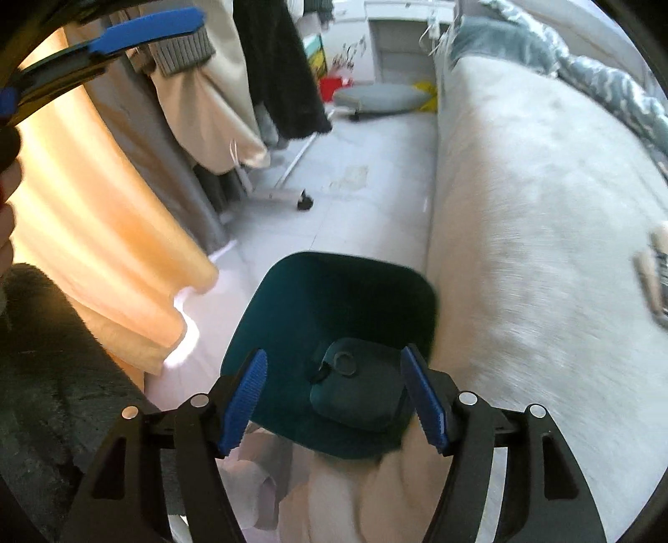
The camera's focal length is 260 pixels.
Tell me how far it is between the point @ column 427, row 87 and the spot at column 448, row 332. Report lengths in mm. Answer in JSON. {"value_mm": 1505}
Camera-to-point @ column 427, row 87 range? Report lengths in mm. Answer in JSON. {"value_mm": 1075}
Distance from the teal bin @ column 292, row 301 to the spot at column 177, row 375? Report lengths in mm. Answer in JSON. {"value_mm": 474}
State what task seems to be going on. The gripper seems to be reaching towards a bin on the floor, perhaps to drop something in or pick it up.
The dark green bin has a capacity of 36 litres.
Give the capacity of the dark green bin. The dark green bin has a capacity of 36 litres.
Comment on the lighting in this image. Bright daylight, glowing through the curtain
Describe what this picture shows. A black gripper with blue pads is held above a dark green bin on a bedroom floor, between a bed with a pale cover and a yellow curtain, with clothes hanging on a wheeled rack behind.
